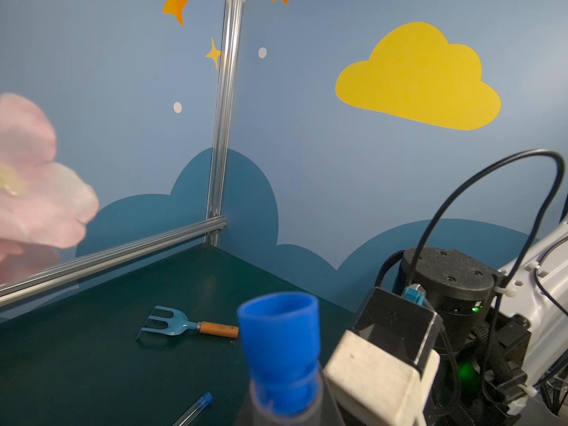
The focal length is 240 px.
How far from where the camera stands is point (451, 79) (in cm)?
50.8

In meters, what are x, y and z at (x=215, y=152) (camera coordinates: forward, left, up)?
(0.733, 0.207, 0.165)

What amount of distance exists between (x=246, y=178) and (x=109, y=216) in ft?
1.178

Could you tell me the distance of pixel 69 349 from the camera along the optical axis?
38.5cm

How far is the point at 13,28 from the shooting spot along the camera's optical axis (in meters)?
0.353

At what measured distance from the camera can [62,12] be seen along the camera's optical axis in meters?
0.391

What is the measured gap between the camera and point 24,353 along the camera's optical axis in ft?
1.188

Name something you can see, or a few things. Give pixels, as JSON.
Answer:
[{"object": "blue stopper", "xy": [278, 343]}]

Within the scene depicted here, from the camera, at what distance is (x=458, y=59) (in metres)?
0.499

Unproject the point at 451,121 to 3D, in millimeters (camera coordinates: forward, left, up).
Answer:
(519, -353, 180)

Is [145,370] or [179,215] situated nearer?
[145,370]

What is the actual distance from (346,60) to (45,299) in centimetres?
79.1

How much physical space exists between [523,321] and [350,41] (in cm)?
58.4

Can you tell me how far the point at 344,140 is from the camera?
61.2 cm

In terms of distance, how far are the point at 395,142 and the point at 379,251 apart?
25.4 cm

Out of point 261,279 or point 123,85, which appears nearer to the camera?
point 123,85

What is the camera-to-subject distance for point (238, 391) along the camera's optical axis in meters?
0.386

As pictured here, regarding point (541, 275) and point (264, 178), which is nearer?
point (541, 275)
